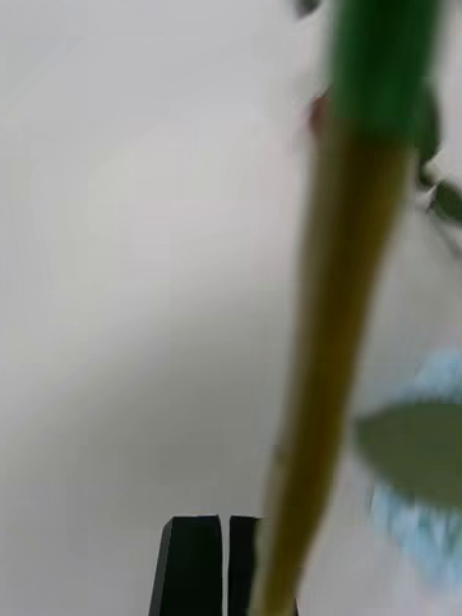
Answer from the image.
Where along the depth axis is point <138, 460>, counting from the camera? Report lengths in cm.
30.4 cm from the camera.

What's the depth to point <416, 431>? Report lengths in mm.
It's 340 mm away.

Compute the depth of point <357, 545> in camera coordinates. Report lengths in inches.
14.1 in or so.

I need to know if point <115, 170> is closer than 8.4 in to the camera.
no

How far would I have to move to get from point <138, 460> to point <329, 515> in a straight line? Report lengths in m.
Around 0.144 m.

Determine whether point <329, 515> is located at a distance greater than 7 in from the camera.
yes

